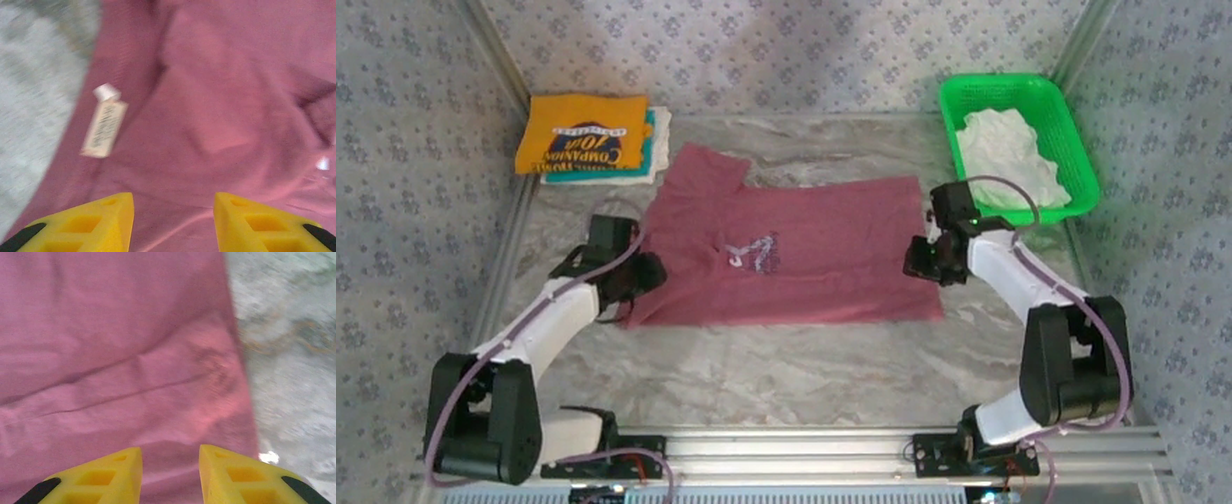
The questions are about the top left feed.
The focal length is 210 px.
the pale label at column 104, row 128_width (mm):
19
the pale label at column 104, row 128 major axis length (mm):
42
